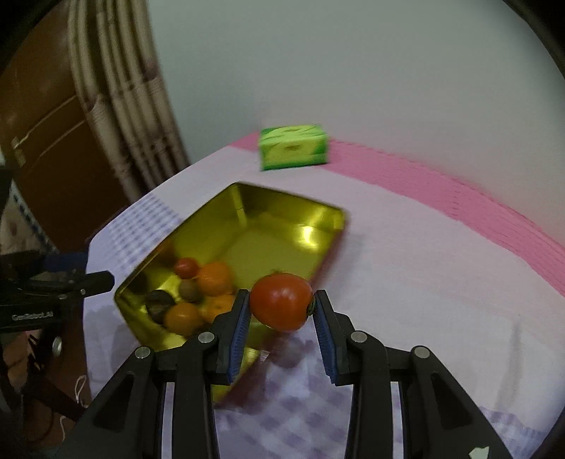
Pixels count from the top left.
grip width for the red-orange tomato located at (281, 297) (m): 0.031
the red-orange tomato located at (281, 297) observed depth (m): 0.104
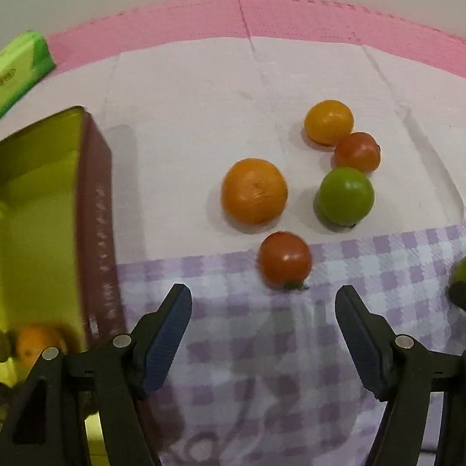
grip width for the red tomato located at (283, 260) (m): 0.029
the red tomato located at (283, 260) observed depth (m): 0.136
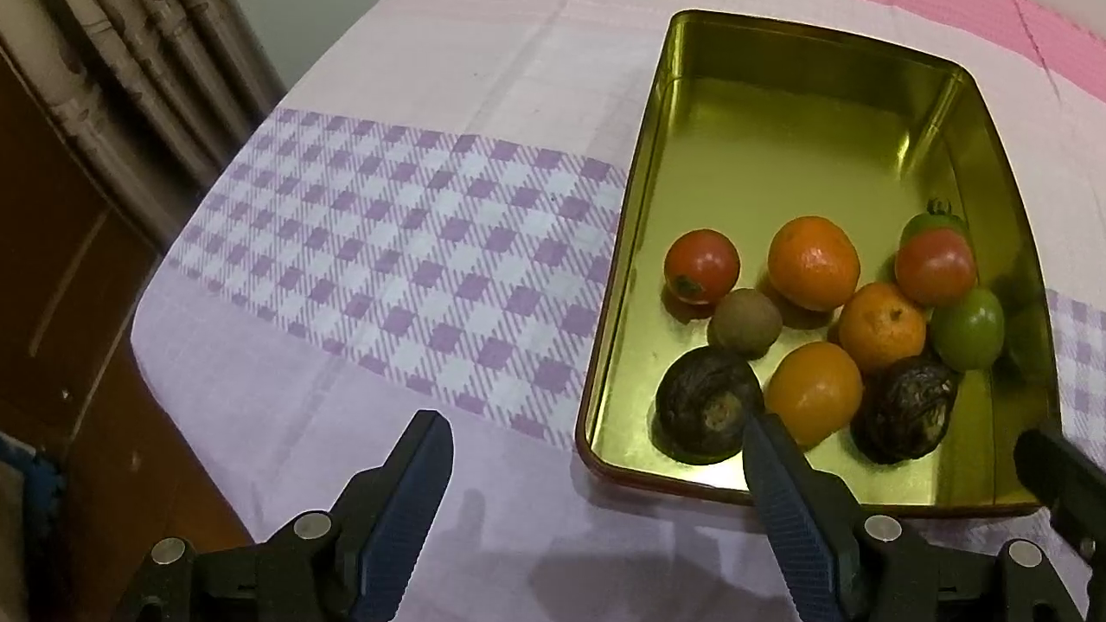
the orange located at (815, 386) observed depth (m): 0.171
